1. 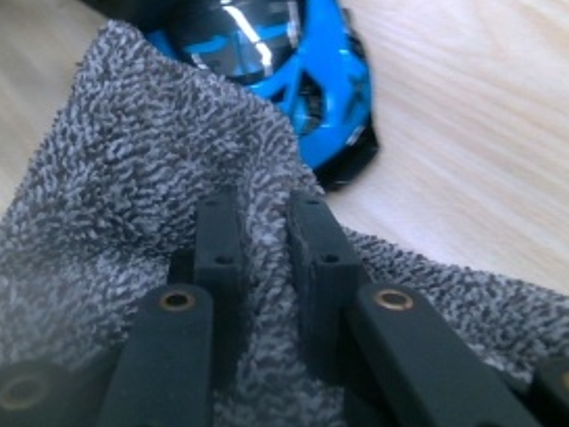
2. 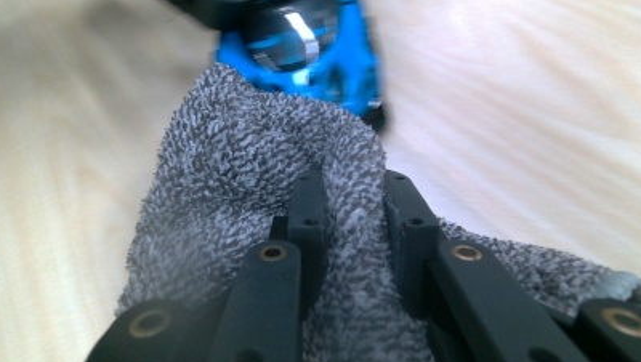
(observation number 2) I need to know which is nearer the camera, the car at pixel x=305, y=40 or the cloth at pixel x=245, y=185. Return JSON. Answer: {"answer": "cloth"}
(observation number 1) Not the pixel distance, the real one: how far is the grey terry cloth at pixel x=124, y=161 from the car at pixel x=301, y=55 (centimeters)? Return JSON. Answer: {"answer_cm": 6.1}
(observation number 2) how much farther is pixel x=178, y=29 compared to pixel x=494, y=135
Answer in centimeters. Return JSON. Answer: {"answer_cm": 6.1}
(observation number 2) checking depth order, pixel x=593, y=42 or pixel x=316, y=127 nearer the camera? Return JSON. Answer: {"answer": "pixel x=316, y=127"}
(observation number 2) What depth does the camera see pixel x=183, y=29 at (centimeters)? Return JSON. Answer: {"answer_cm": 18.8}
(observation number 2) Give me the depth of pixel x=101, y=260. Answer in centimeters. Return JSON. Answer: {"answer_cm": 13.4}
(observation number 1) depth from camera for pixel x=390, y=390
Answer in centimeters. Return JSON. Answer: {"answer_cm": 5.9}
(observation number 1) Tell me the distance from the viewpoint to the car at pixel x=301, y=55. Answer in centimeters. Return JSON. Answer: {"answer_cm": 12.7}
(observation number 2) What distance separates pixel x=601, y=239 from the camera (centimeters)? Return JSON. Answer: {"answer_cm": 10.7}
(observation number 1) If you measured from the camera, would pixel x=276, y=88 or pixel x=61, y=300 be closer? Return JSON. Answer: {"answer": "pixel x=61, y=300"}
